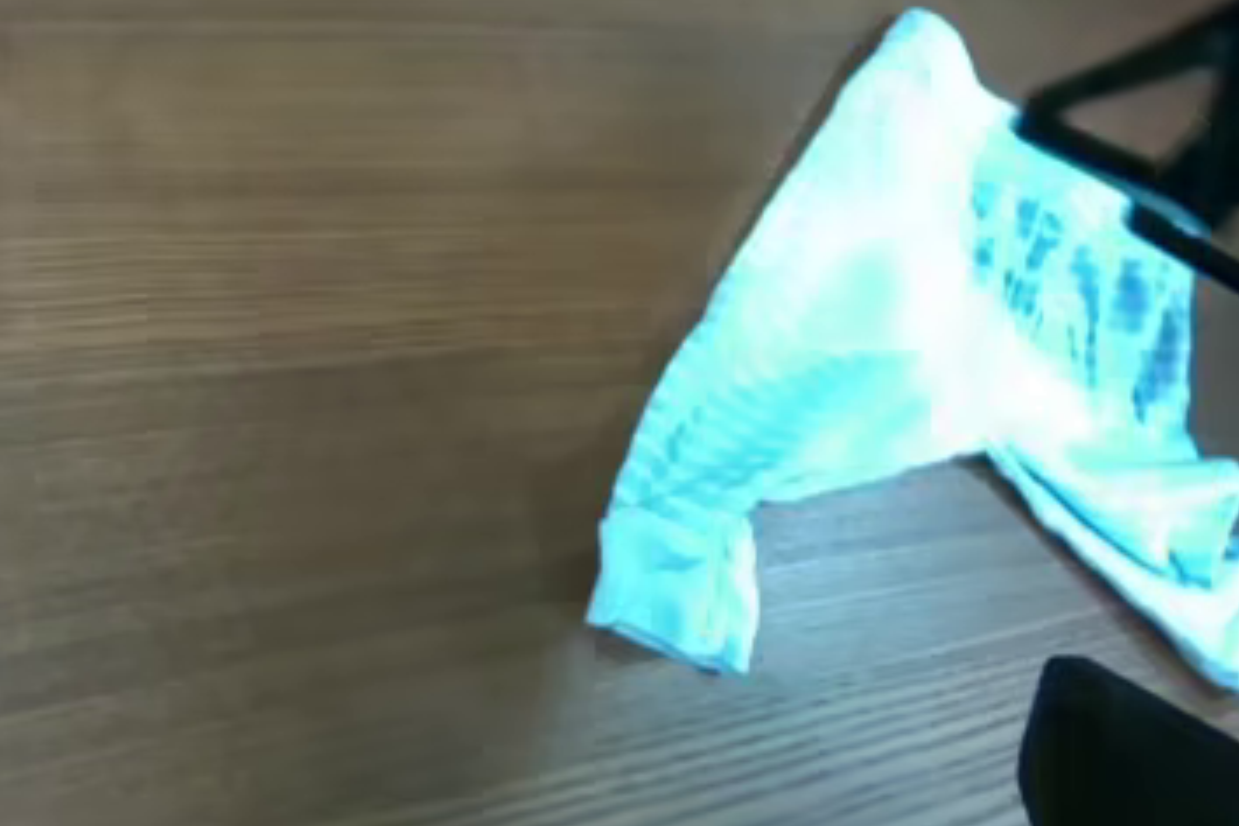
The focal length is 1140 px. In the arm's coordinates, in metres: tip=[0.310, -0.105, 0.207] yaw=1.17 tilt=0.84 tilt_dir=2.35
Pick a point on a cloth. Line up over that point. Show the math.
Cloth: pixel (946, 320)
Where the gripper would land: (143, 678)
Error right in the picture ~ 0.280 m
Error up in the picture ~ 0.128 m
Picture right, in the arm's axes = (cos(yaw), sin(yaw)) = (cos(1.17), sin(1.17)) = (0.390, 0.921)
Picture up, in the arm's axes = (-sin(yaw), cos(yaw)) = (-0.921, 0.390)
Move = error right * picture right + error up * picture up = 0.280 * (0.390, 0.921) + 0.128 * (-0.921, 0.390) = (-0.009, 0.308) m
New position = tip + move = (0.310, -0.105) + (-0.009, 0.308) = (0.301, 0.203) m
Length of the move = sqrt((-0.009)**2 + 0.308**2) = 0.308 m
Lined up already (within 0.02 m)? 0.308 >= 0.02, so no
